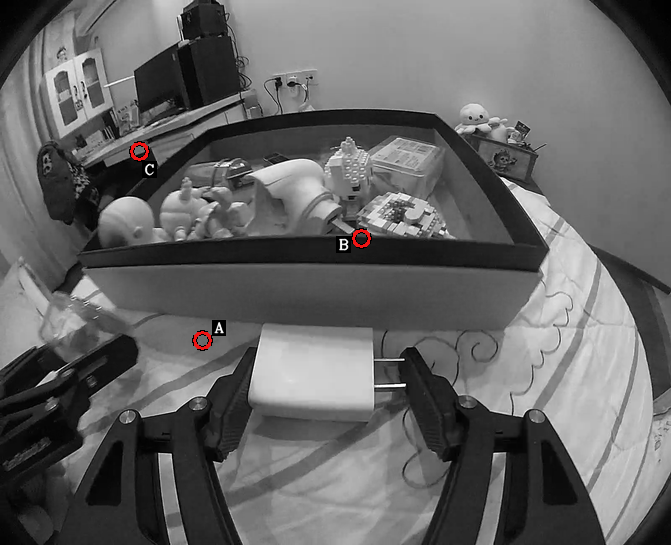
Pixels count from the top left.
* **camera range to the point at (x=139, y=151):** 0.89 meters
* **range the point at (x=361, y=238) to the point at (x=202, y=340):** 0.11 meters
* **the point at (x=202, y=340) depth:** 0.13 meters
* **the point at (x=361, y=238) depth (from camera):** 0.09 meters
